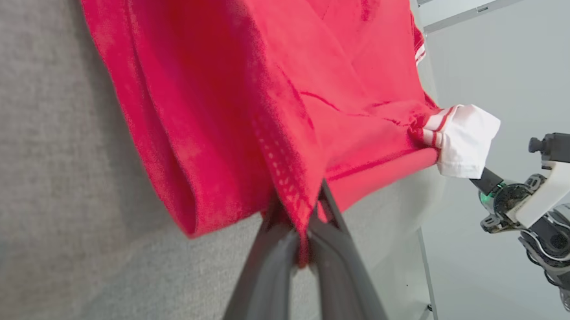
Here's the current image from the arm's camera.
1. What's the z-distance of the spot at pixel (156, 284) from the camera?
12.7 cm.
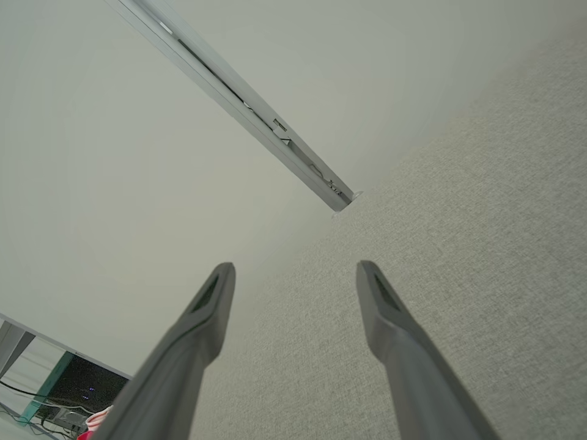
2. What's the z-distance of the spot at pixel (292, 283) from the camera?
40.6 cm.
